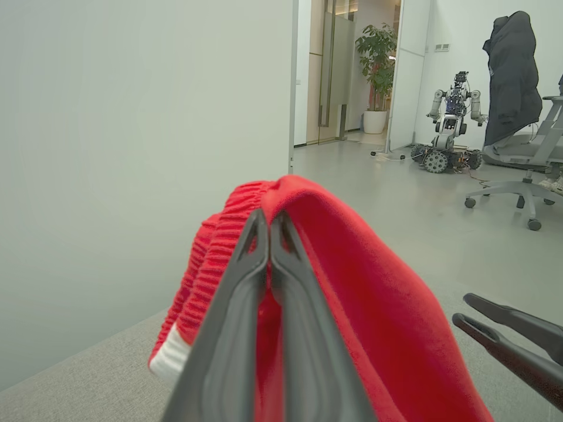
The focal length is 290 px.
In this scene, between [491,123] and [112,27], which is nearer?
[112,27]

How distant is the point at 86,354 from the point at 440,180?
2929 mm

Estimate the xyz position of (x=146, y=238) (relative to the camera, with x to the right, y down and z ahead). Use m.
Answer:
(-0.324, 0.067, 0.664)

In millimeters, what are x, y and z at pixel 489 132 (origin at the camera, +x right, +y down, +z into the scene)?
(1294, -491, 1825)

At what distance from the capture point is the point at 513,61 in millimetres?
1705

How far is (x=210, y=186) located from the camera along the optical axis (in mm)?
756

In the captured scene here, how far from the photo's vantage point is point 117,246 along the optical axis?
2.027ft

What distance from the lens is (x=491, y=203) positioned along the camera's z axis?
2.196 metres

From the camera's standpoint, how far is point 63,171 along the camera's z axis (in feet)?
1.651

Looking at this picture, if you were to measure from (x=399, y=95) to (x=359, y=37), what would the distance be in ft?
4.992

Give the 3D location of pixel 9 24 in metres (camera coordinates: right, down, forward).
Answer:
(-0.432, -0.297, 0.389)

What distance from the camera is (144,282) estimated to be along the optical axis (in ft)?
2.264

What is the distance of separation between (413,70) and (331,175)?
1.760 metres

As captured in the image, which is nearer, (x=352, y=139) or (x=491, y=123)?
(x=491, y=123)

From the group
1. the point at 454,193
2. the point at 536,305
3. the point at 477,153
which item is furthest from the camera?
the point at 477,153

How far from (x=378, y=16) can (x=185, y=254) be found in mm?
4585

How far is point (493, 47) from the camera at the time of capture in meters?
1.818

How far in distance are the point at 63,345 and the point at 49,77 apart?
55.5cm

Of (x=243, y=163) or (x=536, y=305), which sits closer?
(x=243, y=163)

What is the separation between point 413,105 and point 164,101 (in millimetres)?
3651

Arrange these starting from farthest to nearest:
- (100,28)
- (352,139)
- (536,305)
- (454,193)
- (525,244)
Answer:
(352,139), (454,193), (525,244), (536,305), (100,28)

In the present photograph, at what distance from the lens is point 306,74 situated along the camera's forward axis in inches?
143.37

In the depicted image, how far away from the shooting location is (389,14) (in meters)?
3.877
